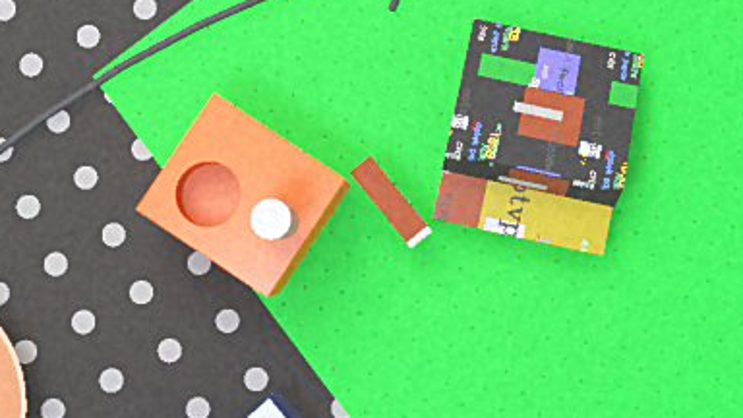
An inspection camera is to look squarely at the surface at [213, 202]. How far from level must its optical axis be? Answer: 90°.
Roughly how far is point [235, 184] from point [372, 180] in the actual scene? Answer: 74mm.
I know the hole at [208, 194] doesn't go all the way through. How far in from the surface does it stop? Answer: 25mm.
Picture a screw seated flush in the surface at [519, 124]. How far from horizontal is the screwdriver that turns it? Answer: 69°.
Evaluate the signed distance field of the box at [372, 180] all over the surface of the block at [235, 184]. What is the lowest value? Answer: 4mm.
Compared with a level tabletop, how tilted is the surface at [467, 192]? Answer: 0°.
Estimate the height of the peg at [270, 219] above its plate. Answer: 64mm.
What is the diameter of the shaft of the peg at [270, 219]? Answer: 18mm.
